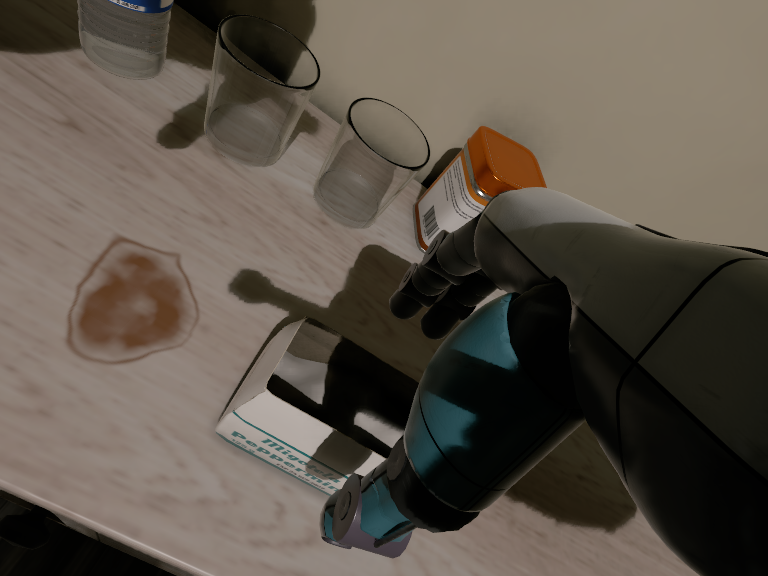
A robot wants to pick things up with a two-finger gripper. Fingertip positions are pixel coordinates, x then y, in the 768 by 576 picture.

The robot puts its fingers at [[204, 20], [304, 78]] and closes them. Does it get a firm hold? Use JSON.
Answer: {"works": false, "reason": "slips"}

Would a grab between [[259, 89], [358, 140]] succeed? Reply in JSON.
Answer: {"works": false, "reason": "blocked"}

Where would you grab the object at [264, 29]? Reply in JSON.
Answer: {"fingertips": [[205, 55], [312, 108]]}

